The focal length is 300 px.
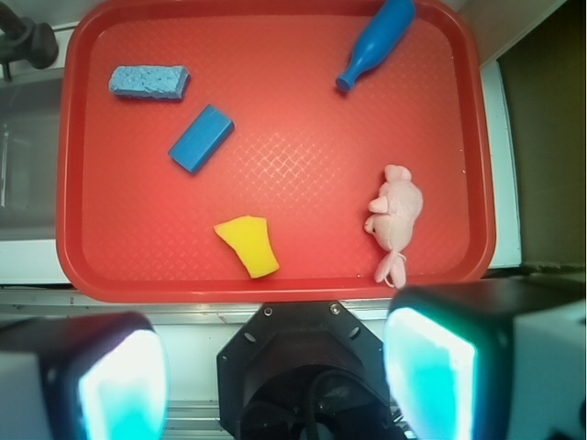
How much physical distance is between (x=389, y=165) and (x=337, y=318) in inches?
5.66

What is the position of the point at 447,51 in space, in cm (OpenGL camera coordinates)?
(17.4, 17.9, -29.7)

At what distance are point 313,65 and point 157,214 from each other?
0.683 ft

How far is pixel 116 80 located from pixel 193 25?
9.7cm

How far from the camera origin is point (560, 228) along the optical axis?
0.807ft

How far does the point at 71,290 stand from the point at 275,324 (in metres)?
0.196

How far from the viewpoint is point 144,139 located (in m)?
0.285

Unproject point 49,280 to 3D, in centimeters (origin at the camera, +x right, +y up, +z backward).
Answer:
(-22.0, -5.4, -27.6)

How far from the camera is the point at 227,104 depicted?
0.288 metres

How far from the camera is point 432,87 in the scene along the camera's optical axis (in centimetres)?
29.5

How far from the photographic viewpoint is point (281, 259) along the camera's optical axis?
0.280 m

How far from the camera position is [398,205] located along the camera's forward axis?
25.1 cm

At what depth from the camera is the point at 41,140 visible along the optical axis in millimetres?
283

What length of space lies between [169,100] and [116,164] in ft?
0.262

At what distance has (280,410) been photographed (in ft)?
0.595

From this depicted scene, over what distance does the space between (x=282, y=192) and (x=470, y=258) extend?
0.189 m

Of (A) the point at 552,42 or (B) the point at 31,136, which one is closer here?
(A) the point at 552,42

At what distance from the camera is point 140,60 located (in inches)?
11.40

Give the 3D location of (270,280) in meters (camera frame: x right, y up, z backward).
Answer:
(-0.008, -0.051, -0.278)
